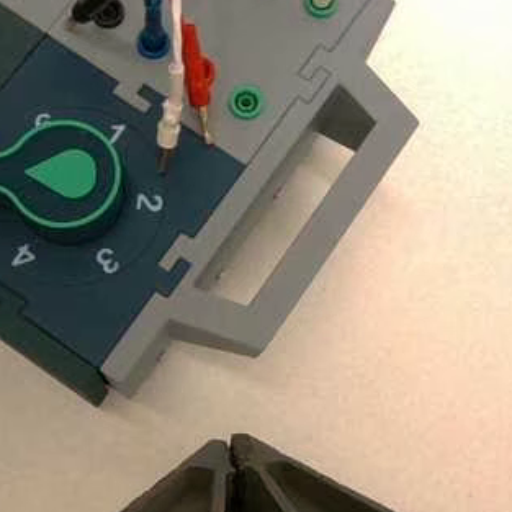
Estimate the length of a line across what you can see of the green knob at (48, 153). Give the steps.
True size ≈ 3.8 cm
Edge pixels: (18, 212), (66, 121)
Size in the image = √((66 − 18)² + (212 − 121)²) = 103 px
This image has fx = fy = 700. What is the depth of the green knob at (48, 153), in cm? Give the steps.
Distance = focal length × true size ÷ size in the image = 700 × 3.8 ÷ 103 = 25.8 cm
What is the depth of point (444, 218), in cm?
36.9
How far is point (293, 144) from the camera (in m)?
0.279
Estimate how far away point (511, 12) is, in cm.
39.0
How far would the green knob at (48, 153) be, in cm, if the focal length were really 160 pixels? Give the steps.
Distance = focal length × true size ÷ size in the image = 160 × 3.8 ÷ 103 = 5.9 cm
